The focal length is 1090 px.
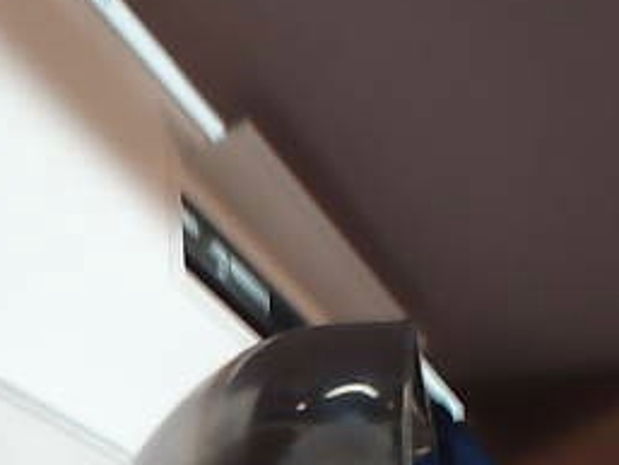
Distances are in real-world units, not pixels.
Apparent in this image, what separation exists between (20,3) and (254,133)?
0.616 ft

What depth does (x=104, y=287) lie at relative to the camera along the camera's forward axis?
58.4 cm

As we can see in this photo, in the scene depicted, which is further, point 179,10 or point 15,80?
point 179,10

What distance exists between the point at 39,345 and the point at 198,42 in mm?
256

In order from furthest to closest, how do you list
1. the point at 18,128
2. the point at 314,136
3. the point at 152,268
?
the point at 314,136
the point at 152,268
the point at 18,128

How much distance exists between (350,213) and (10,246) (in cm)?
38.2

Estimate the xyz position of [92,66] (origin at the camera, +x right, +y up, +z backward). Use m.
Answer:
(-0.130, 0.100, -0.655)

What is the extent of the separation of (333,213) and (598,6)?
0.878 ft

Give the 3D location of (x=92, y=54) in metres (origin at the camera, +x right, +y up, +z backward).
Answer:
(-0.131, 0.108, -0.660)

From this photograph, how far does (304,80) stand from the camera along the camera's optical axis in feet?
2.378

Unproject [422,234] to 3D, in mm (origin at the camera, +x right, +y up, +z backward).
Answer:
(92, -2, -883)

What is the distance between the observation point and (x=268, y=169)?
749 mm

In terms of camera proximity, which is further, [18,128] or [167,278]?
[167,278]

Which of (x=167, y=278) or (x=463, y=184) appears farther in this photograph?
(x=463, y=184)

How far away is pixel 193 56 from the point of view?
70.2 centimetres

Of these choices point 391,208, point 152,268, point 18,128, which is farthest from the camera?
point 391,208

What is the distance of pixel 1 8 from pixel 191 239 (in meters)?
0.203

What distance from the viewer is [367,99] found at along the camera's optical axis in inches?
29.32

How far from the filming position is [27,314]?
1.672 feet

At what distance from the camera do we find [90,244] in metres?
0.584

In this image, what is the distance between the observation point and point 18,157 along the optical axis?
541 millimetres

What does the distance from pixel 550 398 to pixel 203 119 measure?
54.8 cm

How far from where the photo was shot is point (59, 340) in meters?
0.527
